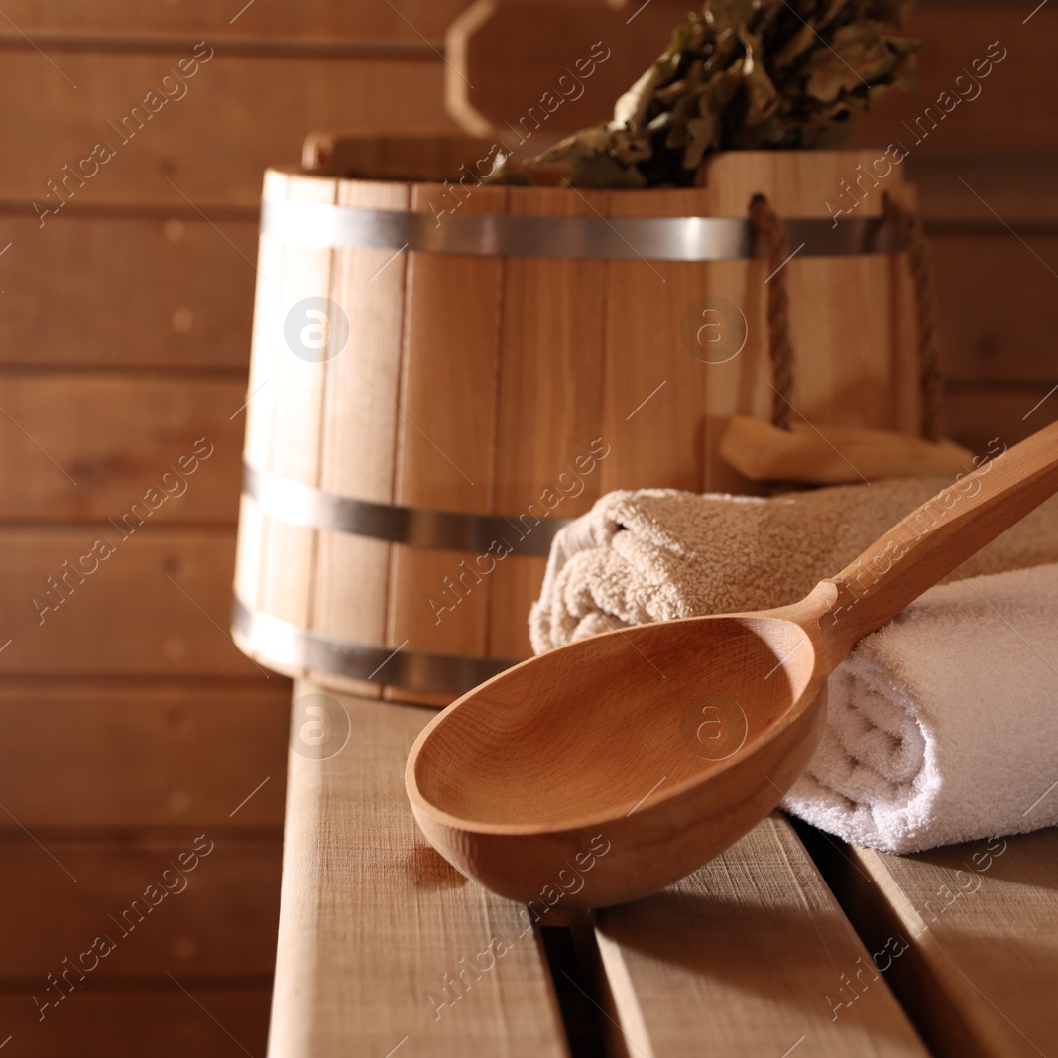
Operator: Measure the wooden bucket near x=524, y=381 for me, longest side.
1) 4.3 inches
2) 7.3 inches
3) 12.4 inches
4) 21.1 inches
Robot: 3)
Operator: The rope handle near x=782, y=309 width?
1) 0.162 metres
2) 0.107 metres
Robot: 2)
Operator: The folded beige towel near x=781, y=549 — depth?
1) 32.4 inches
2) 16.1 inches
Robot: 1)
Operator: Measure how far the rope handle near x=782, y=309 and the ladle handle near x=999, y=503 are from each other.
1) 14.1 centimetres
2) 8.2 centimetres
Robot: 1)
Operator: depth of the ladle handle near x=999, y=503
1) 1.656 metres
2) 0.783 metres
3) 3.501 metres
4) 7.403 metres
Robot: 2)
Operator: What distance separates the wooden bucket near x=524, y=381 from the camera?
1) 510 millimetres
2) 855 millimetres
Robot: 2)
